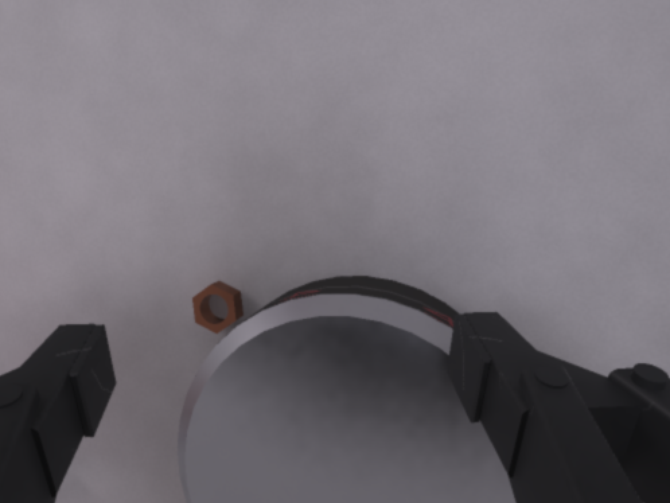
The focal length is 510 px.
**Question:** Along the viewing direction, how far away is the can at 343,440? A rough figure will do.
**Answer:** about 114 millimetres

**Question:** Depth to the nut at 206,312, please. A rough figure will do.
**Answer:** about 151 millimetres

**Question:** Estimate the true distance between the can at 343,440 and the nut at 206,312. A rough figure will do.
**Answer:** about 59 millimetres

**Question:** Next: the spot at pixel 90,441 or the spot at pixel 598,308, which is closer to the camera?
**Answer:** the spot at pixel 598,308

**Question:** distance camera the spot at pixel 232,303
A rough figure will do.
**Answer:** about 145 millimetres

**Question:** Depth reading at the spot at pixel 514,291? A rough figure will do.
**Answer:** about 139 millimetres

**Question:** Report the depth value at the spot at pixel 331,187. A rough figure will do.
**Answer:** about 144 millimetres

